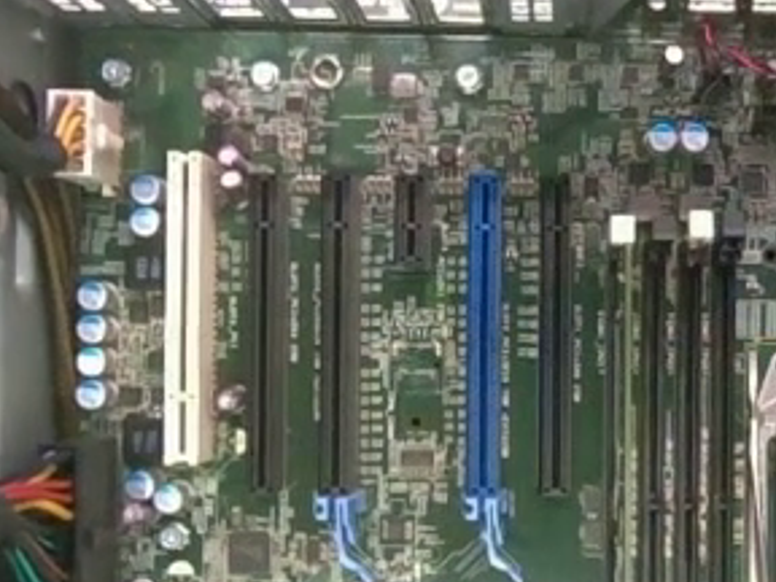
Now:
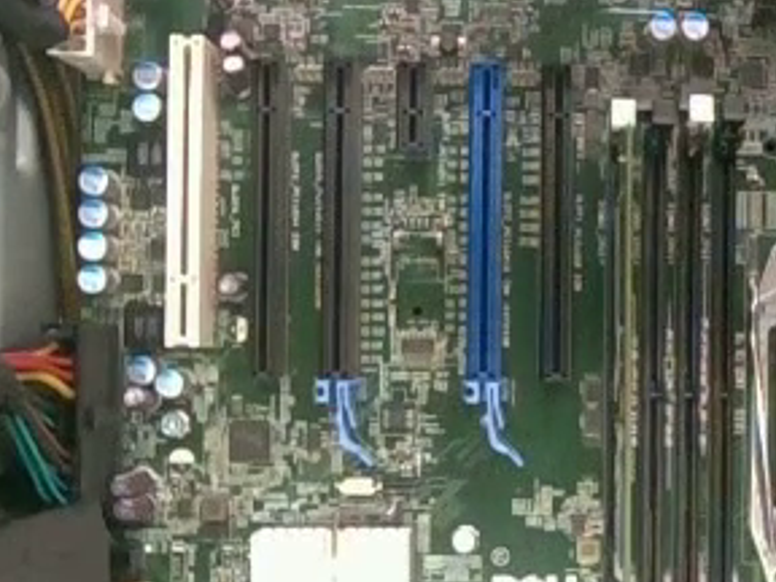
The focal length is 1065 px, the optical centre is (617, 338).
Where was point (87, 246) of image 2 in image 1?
[86, 362]
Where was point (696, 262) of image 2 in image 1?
[695, 373]
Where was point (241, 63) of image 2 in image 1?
[238, 178]
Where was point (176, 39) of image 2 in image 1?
[174, 155]
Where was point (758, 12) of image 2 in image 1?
[758, 120]
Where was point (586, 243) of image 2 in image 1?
[585, 354]
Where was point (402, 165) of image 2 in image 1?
[401, 277]
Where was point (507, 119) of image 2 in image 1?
[506, 230]
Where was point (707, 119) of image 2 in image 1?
[707, 234]
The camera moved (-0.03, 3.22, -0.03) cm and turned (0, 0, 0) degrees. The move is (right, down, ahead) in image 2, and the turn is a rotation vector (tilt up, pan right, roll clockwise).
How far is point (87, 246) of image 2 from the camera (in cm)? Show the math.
Same point in image 1: (86, 362)
Lens distortion: small
With the camera's turn undone = (86, 362) rotated by (0, 0, 0) degrees = (86, 362)
Parallax in y = 362 - 246 = 116 px
Pixels from centre = 362 - 338 = 24 px
Depth = (focal length * move down - pixels from centre * move ahead) / parallax = (1065 * 3.22 - 24 * (-0.03)) / 116 = (3429.3 - (-0.72)) / 116 = 3430.02 / 116 = 29.6 cm
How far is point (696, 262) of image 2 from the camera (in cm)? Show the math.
Same point in image 1: (695, 373)
Lens distortion: small
With the camera's turn undone = (695, 373) rotated by (0, 0, 0) degrees = (695, 373)
Parallax in y = 373 - 262 = 111 px
Pixels from centre = 373 - 338 = 35 px
Depth = (focal length * move down - pixels from centre * move ahead) / parallax = (1065 * 3.22 - 35 * (-0.03)) / 111 = (3429.3 - (-1.05)) / 111 = 3430.35 / 111 = 30.9 cm
